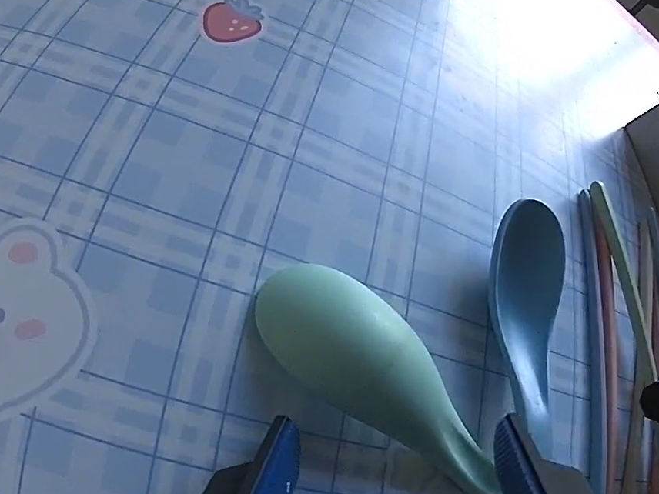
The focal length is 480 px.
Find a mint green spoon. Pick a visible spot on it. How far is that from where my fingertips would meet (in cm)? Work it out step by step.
Where the fingertips would meet: pixel (399, 435), depth ≈ 13.1 cm
Mint green spoon: pixel (328, 329), depth ≈ 12.5 cm
Forward = object depth - fingertip depth = 12.5 - 13.1 = -0.6 cm
Right of the fingertips ≈ -1.9 cm
Down from the fingertips ≈ -3.0 cm
Distance = sqrt(forward^2 + right^2 + down^2) = sqrt((-0.6)^2 + (-1.9)^2 + (-3.0)^2) = 3.6 cm
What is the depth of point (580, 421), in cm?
19.2
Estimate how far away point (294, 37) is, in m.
0.167
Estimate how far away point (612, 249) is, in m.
0.227
